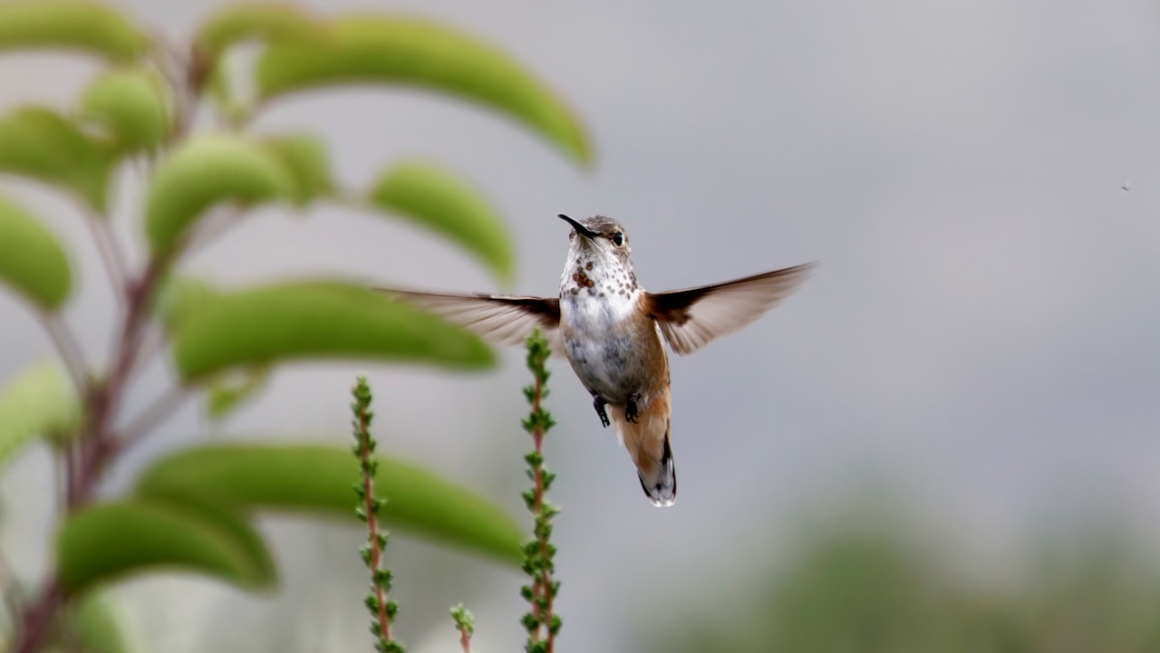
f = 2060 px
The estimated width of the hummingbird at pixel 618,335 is 95 mm.
